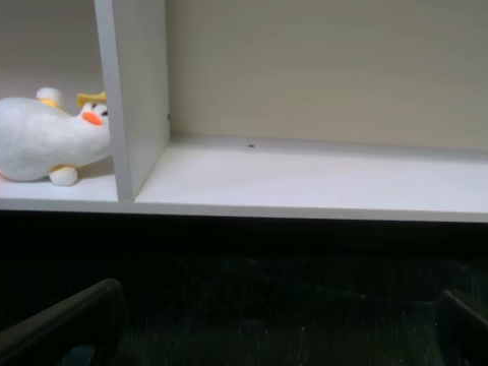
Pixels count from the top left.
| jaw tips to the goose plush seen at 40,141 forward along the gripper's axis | 19 cm |
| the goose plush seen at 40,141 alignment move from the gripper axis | left by 22 cm, then down by 3 cm |
